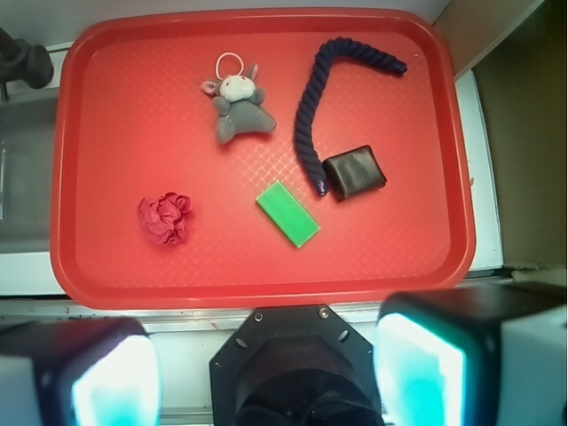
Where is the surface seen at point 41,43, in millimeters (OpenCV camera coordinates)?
(-266, -202, 307)

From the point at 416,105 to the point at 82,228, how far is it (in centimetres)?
37.2

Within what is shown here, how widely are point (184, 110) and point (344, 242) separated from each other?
0.212 meters

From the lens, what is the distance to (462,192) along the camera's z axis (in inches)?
11.35

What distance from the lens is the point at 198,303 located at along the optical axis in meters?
0.273

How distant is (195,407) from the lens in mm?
280

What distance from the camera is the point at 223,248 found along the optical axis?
0.289 m

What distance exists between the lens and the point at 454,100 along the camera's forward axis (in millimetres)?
295

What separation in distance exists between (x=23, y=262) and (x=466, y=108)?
0.520 m

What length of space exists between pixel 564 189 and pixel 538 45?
0.131 metres

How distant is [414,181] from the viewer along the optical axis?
30.0 centimetres

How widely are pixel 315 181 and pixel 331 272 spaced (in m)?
0.091

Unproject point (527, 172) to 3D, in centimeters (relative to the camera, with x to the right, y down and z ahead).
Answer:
(25.7, -4.4, 27.0)

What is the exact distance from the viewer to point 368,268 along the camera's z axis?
0.292 meters

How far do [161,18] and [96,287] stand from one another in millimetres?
285

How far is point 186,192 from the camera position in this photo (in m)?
0.292

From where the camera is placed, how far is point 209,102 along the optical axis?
29.9 centimetres

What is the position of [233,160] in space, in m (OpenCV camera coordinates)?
(-0.036, -0.058, 0.295)
